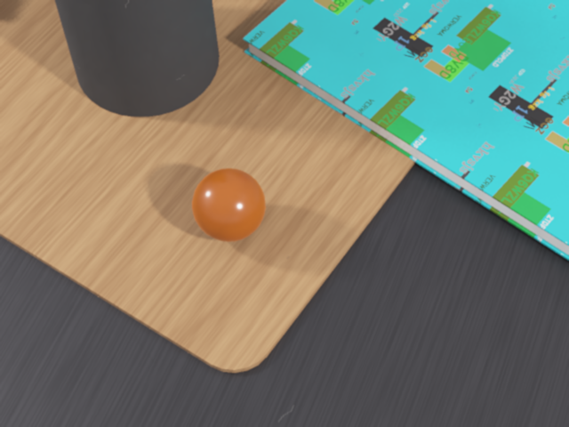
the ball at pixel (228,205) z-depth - 470 mm
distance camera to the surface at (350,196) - 504 mm
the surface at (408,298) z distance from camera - 477 mm
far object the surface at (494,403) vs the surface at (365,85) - The surface at (365,85)
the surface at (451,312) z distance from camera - 472 mm
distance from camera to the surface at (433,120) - 512 mm
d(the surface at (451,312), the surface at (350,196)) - 69 mm
